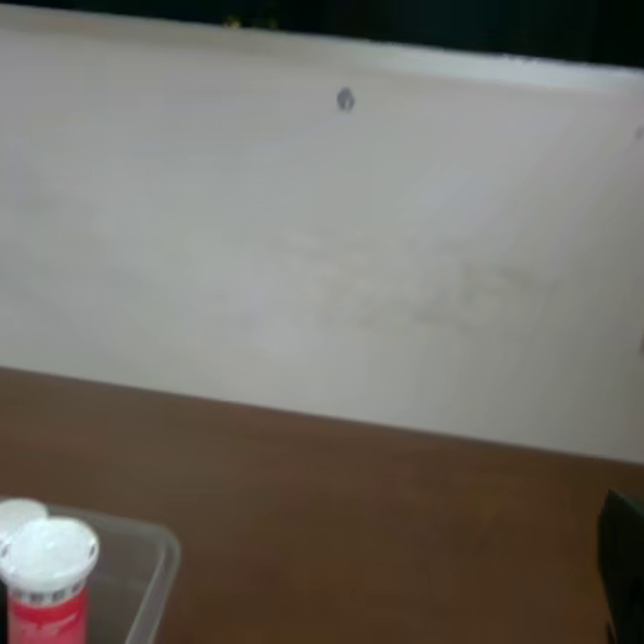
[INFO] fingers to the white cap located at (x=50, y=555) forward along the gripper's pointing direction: 8.0 cm
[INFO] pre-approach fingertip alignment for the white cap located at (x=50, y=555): 8.0 cm left, 9.1 cm down
